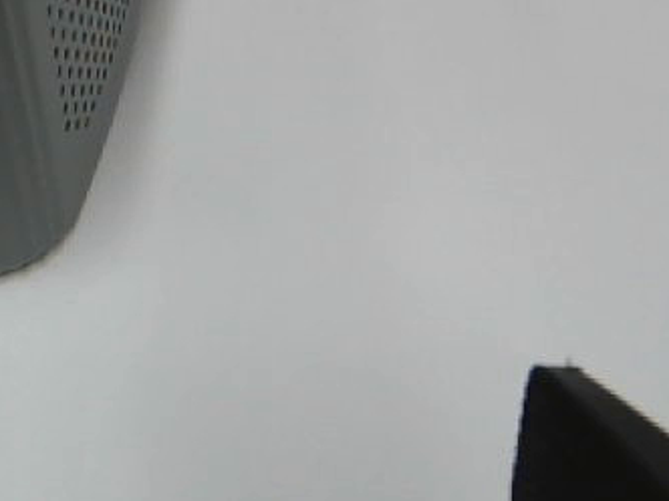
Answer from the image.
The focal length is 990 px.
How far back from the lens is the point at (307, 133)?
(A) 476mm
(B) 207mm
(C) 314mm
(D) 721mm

A

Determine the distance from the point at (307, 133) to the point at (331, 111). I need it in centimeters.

1.9cm.

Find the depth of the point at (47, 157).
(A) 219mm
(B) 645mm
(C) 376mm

C

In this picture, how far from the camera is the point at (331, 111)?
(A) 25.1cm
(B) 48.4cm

B

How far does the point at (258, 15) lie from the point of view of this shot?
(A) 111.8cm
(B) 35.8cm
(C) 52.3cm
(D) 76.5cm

C

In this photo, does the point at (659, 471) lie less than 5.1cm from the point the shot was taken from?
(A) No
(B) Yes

A

